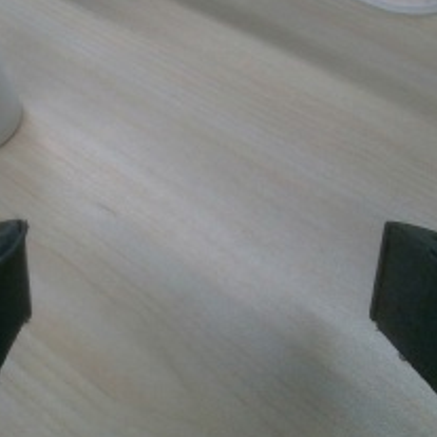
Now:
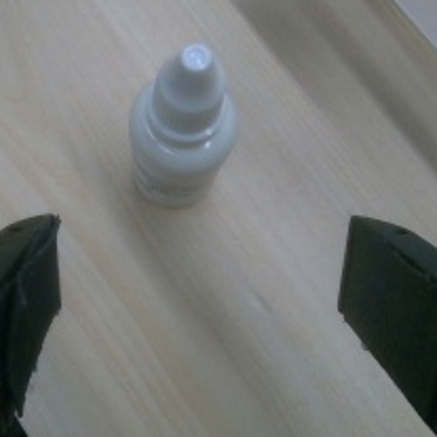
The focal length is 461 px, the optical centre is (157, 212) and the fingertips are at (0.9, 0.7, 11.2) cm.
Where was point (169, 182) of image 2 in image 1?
out of view
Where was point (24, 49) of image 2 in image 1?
out of view
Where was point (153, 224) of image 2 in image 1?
out of view
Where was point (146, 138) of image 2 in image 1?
out of view
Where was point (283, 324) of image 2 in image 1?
[135, 223]
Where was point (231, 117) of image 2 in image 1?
out of view
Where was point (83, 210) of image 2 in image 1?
out of view
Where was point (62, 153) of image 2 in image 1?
out of view
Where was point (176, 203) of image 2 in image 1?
out of view
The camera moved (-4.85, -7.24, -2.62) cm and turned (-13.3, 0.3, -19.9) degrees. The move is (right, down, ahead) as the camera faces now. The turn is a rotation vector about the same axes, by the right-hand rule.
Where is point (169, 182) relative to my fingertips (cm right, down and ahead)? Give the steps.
In image 1: out of view, so can't triangulate
Depth ≈ 14.1 cm
Right of the camera = (x - centre x) * depth / focal length = (169 - 157) * 14.1 / 461 = 0.4 cm
Down from the camera = (y - centre y) * depth / focal length = (182 - 212) * 14.1 / 461 = -0.9 cm
Offset = (right, down, depth) - fingertips = (0.4, -0.9, 14.1) - (0.9, 0.7, 11.2) = (-0.5, -1.6, 2.9) cm
Between the fingers? no
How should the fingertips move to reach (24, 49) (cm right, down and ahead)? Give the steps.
In image 1: out of view, so can't triangulate
Depth ≈ 18.3 cm
Right of the camera = (x - centre x) * depth / focal length = (24 - 157) * 18.3 / 461 = -5.3 cm
Down from the camera = (y - centre y) * depth / focal length = (49 - 212) * 18.3 / 461 = -6.5 cm
Offset = (right, down, depth) - fingertips = (-5.3, -6.5, 18.3) - (0.9, 0.7, 11.2) = (-6.2, -7.2, 7.1) cm
Between the fingers? no
